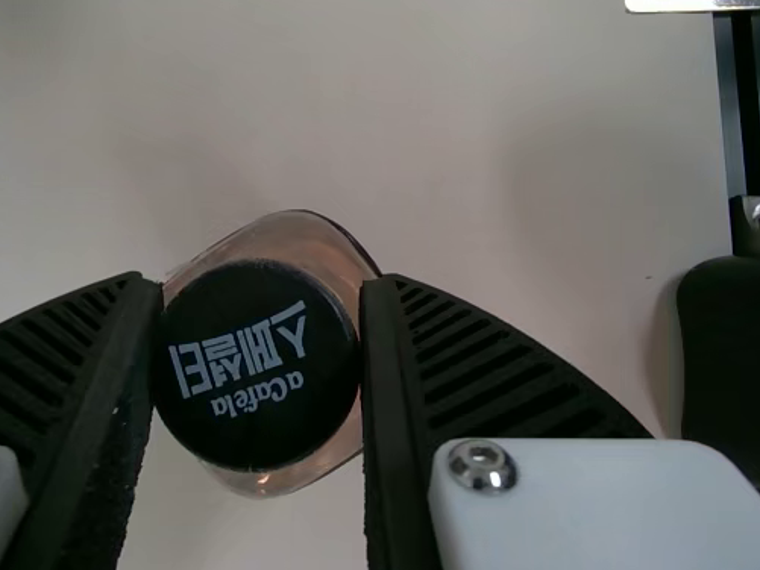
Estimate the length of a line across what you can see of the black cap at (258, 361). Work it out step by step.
True span ~ 3.8 cm
Edge pixels: (238, 468), (277, 263)
Apparent span = sqrt((277 - 238)**2 + (468 - 263)**2) = 209 px
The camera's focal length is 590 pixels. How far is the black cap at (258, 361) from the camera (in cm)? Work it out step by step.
Depth = focal length * true span / apparent span = 590 * 3.8 / 209 = 10.7 cm
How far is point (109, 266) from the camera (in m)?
0.283
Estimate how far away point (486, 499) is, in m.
0.062
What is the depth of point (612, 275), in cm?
26.5
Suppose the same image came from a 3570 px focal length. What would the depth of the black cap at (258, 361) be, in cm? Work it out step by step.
Depth = focal length * true span / apparent span = 3570 * 3.8 / 209 = 64.9 cm
